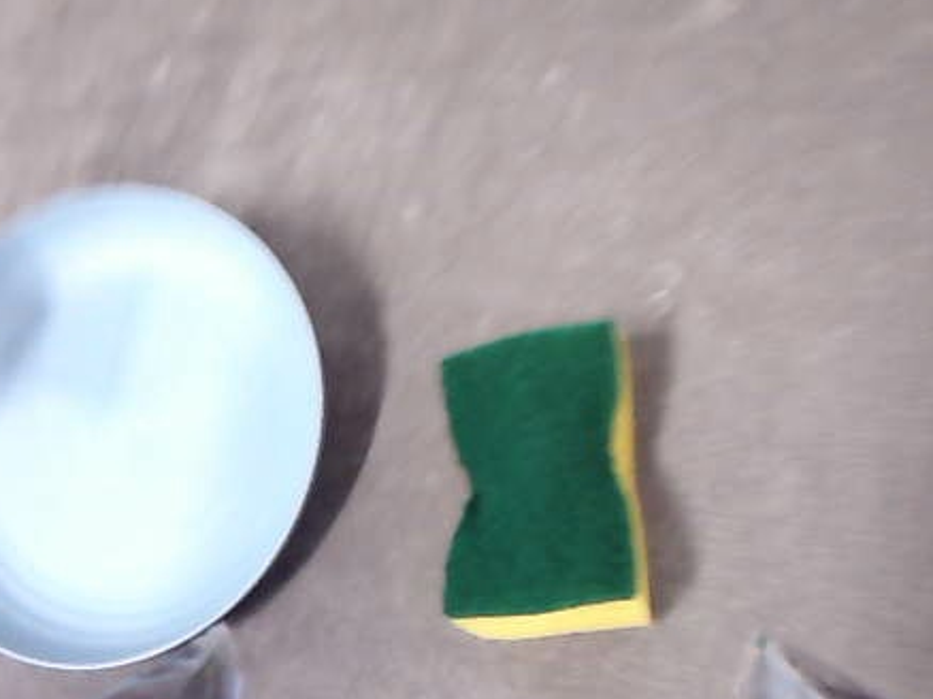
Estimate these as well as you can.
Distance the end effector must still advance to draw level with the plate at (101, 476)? ~29.5 centimeters
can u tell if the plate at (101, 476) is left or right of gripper Left
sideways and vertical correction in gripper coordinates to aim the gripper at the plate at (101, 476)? 17.9 centimeters left; 8.8 centimeters down
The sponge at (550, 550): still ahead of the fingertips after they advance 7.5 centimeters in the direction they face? Yes
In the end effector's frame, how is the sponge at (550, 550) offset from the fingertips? 1.9 centimeters right; 6.1 centimeters down; 16.1 centimeters forward
